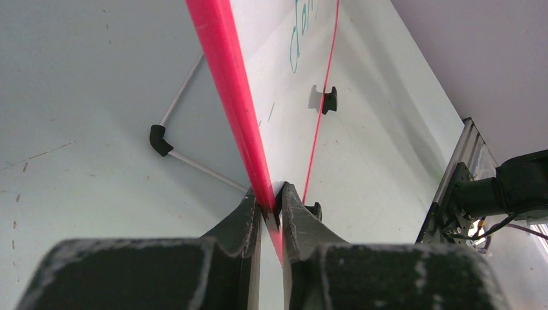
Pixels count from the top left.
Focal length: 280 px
Determine whether pixel 42,124 is positioned farther from the camera than pixel 183,166. True or false? Answer: False
Less than 21 cm between the lens and pixel 428,194? True or false? Answer: False
Depth-wise, pixel 492,173 or pixel 243,77: which comes first? Answer: Should be pixel 243,77.
Do you think pixel 468,16 or pixel 408,212 is closer to the camera? Answer: It looks like pixel 408,212 is nearer.
